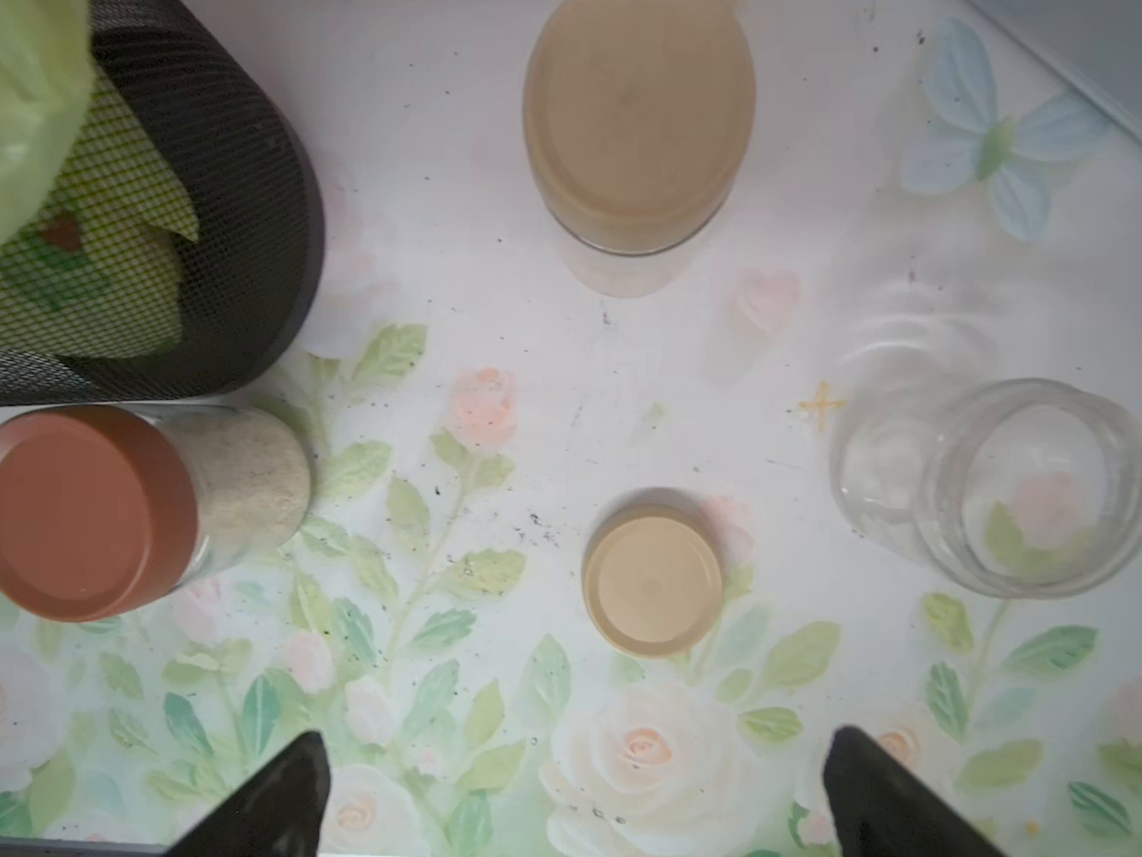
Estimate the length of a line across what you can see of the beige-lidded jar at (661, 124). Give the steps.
Physical size ≈ 8.2 cm
Edge pixels: (523, 124), (753, 124)
Size in the image = 753 - 523 = 230 px
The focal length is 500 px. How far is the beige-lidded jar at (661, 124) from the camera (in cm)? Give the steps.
Depth = focal length × physical size / size in the image = 500 × 8.2 / 230 = 17.8 cm
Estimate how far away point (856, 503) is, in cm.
30.4
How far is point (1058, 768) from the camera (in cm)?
32.0
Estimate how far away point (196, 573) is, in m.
0.230
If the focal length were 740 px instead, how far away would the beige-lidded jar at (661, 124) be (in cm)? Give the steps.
Depth = focal length × physical size / size in the image = 740 × 8.2 / 230 = 26.4 cm
